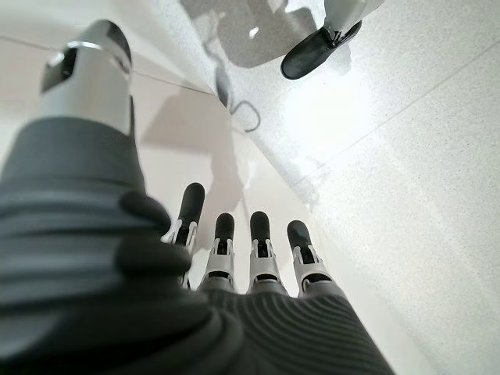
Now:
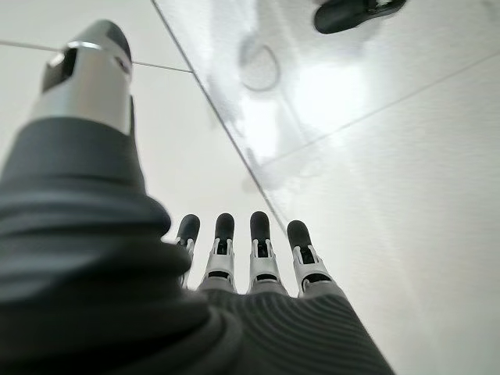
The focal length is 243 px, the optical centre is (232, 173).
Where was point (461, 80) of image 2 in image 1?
[494, 56]
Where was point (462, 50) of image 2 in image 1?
[487, 26]
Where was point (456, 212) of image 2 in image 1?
out of view
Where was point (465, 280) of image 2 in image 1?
out of view
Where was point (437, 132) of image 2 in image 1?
[483, 112]
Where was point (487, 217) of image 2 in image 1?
out of view
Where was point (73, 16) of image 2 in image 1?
hidden
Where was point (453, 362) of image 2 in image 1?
out of view
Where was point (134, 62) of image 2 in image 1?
[172, 86]
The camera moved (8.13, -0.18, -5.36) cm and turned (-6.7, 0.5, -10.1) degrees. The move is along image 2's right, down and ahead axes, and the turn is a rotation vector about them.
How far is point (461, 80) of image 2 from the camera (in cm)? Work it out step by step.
In image 1: (494, 56)
Lens distortion: too large to triangulate
Depth by eye ~ 56.0 cm
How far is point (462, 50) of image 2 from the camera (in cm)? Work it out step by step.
In image 1: (487, 26)
Lens distortion: too large to triangulate
Depth by eye ~ 54.3 cm
